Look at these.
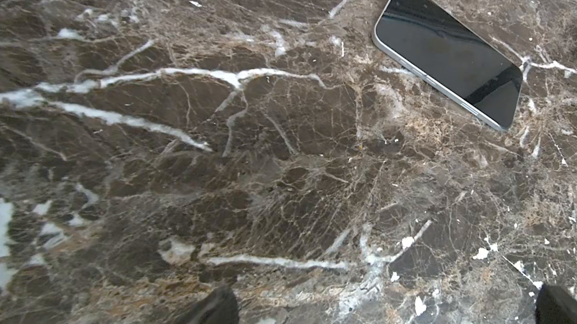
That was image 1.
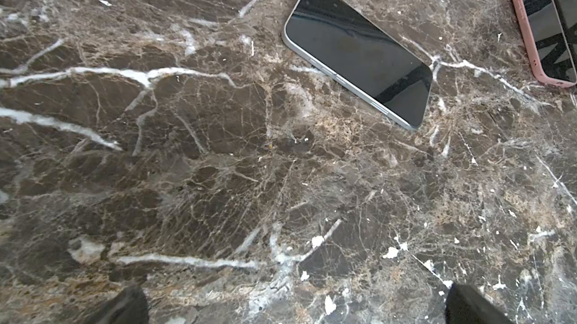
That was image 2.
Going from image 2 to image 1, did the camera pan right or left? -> Left.
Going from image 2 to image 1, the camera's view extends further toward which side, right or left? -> Left.
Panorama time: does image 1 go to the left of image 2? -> Yes.
